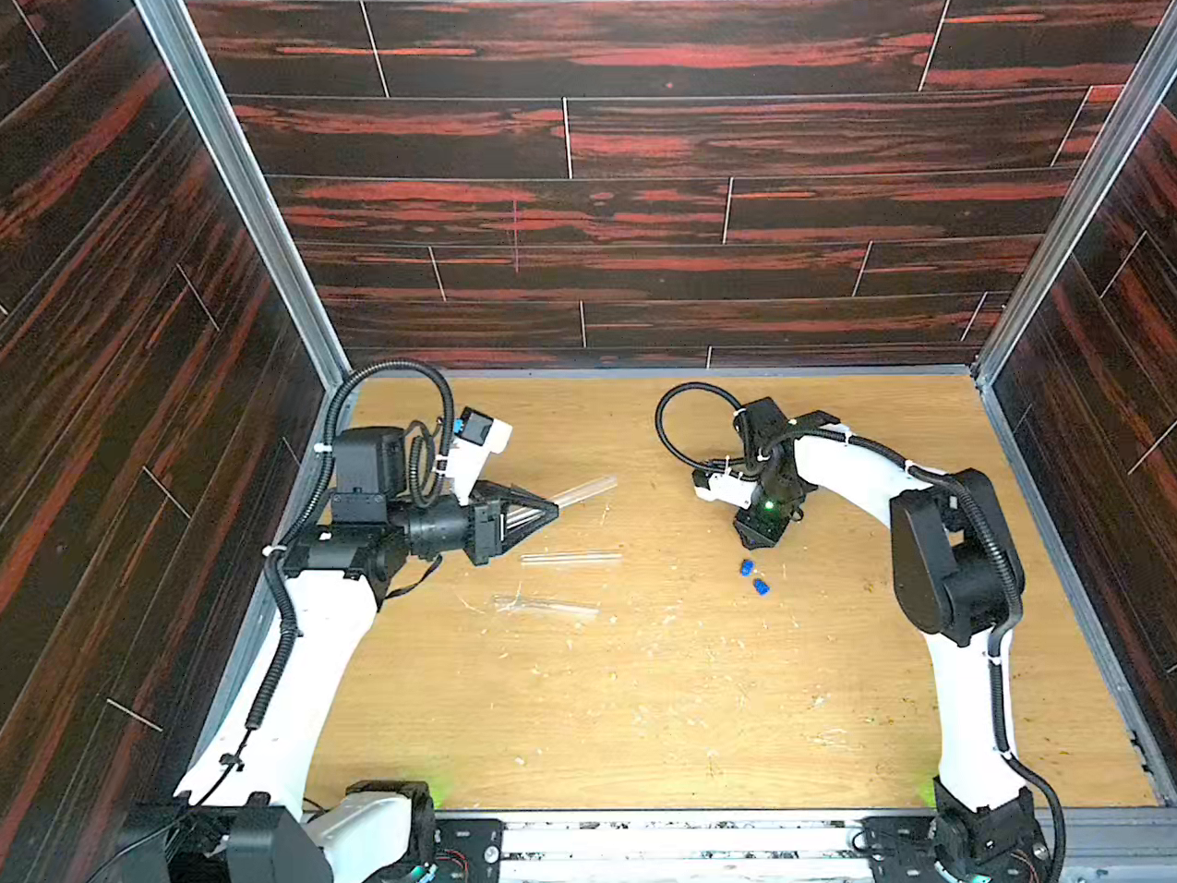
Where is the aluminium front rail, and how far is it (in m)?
(600, 871), 0.751 m
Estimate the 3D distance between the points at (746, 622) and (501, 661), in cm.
33.2
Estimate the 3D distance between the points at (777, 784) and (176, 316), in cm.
91.0
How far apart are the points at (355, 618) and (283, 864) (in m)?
0.172
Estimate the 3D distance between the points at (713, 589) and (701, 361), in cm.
44.5
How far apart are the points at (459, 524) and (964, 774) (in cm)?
53.9
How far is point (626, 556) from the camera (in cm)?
98.4
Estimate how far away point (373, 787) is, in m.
0.671
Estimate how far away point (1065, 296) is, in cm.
104.7
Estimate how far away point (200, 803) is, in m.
0.399
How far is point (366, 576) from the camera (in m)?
0.539
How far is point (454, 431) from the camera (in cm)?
65.7
